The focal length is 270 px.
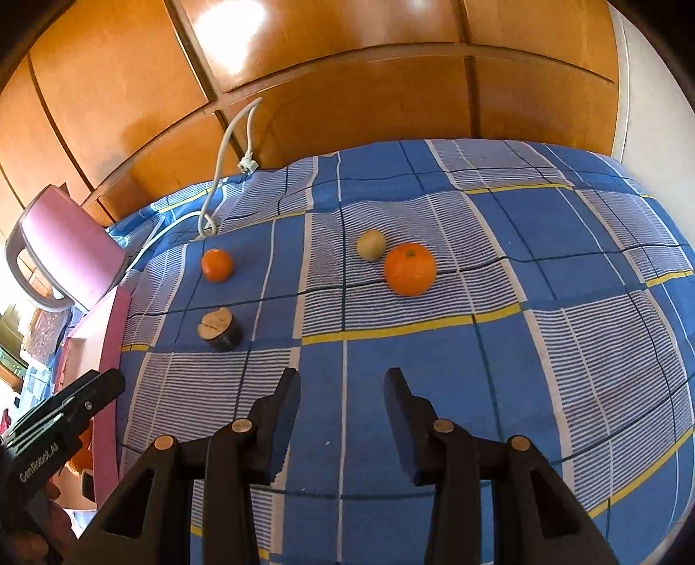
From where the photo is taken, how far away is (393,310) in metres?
0.19

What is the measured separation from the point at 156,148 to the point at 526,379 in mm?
592

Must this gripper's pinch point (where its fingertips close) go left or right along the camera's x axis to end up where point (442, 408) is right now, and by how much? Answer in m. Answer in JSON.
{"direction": "right", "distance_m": 0.059}

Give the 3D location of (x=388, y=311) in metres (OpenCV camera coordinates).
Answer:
(0.034, 0.006, 0.195)

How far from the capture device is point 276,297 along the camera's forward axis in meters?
0.23

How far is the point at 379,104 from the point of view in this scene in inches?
12.40

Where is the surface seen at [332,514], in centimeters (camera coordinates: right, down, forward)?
(-0.5, 11.9, 11.6)

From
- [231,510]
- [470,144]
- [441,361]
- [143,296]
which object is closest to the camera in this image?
[231,510]

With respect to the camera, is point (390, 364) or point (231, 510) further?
point (390, 364)

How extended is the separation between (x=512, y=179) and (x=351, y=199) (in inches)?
7.91

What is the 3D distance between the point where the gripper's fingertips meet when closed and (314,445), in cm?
5.6

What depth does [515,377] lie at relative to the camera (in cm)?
13.7

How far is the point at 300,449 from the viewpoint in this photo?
0.15 meters

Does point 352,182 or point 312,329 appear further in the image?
point 352,182

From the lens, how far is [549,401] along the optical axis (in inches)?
4.69

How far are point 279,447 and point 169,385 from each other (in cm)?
18.9

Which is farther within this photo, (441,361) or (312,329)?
(312,329)

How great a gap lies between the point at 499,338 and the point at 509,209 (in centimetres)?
15.2

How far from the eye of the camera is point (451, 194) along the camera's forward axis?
0.824 feet

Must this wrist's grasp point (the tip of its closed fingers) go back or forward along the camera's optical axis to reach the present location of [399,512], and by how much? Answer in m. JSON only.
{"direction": "back", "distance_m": 0.020}

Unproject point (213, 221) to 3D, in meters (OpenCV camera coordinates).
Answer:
(-0.192, -0.124, 0.354)

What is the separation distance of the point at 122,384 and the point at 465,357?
230 millimetres

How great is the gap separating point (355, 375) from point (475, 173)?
27.6 cm

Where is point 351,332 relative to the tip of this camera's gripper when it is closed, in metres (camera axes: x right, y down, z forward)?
(0.005, -0.016, 0.062)

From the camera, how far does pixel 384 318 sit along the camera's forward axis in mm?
192

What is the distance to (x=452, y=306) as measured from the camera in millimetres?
181

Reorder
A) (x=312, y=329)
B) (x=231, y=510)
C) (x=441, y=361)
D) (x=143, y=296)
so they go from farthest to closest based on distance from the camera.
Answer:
1. (x=143, y=296)
2. (x=312, y=329)
3. (x=441, y=361)
4. (x=231, y=510)
